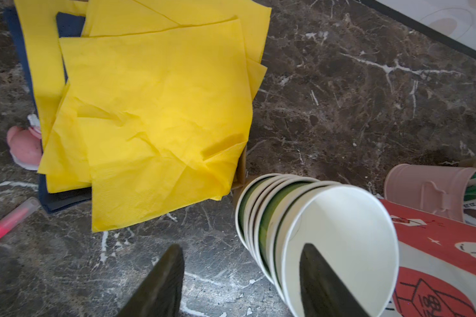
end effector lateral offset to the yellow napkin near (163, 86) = Left: 9.1 centimeters.
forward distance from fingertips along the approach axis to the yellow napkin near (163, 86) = 19.0 centimeters.
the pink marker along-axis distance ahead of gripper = 12.4 centimeters.
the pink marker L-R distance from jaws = Left: 26.3 centimeters.
